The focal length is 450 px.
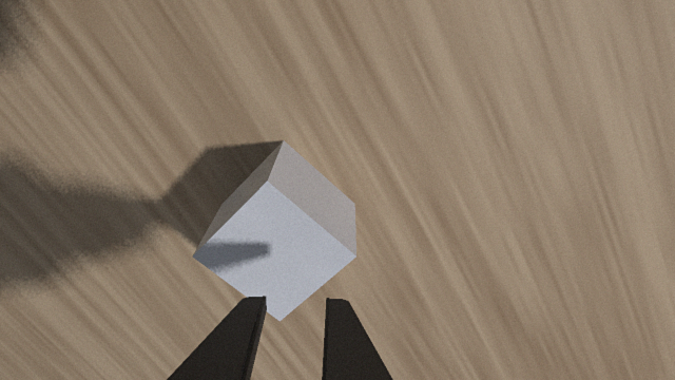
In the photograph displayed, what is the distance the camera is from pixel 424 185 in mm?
177

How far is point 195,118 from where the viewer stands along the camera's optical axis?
16.7 centimetres

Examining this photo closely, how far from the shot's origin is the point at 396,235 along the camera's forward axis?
18.6 centimetres

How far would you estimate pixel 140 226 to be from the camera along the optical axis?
18.7cm

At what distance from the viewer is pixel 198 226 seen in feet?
0.612

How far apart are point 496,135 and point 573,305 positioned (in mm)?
91

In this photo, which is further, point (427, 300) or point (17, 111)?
point (427, 300)

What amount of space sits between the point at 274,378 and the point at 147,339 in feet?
0.210

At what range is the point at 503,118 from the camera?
0.165m

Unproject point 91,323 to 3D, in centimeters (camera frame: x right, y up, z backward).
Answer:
(-11.5, -6.2, -21.0)

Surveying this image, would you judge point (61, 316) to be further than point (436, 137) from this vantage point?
Yes

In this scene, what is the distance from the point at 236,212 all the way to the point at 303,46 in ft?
0.202

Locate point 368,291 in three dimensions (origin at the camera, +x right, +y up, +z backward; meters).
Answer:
(0.014, -0.045, -0.199)

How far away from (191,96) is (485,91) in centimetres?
10.6

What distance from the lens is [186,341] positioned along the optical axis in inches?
8.40

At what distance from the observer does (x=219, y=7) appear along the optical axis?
151 mm

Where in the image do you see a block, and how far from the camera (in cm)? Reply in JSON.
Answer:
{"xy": [281, 232], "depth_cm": 14.3}

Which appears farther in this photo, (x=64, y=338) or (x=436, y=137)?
(x=64, y=338)
